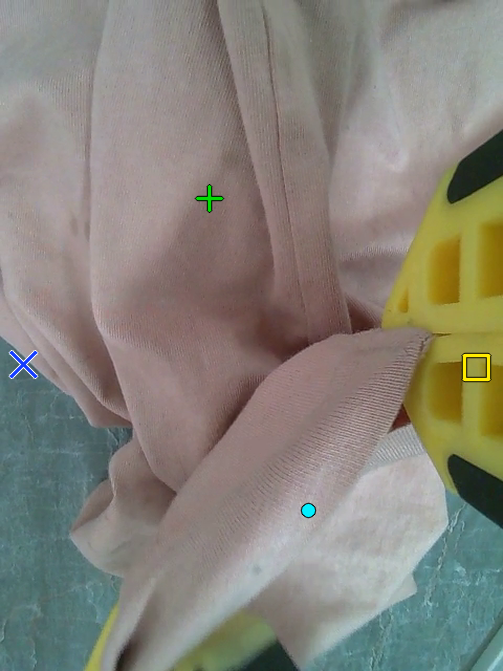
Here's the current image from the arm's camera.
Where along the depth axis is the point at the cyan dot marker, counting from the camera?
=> The scene depth at the point at the cyan dot marker is 7.5 centimeters.
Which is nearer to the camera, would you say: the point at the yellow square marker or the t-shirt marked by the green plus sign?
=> Out of the point at the yellow square marker and the t-shirt marked by the green plus sign, closest to the camera is the point at the yellow square marker.
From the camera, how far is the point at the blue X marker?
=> From the viewpoint of this photo, the point at the blue X marker is 20.0 centimeters away.
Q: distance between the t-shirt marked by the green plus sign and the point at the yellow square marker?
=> The t-shirt marked by the green plus sign and the point at the yellow square marker sit about 8.3 centimeters from each other.
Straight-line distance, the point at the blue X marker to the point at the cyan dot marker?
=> The estimated distance from the point at the cyan dot marker to the point at the blue X marker is 17.4 centimeters.
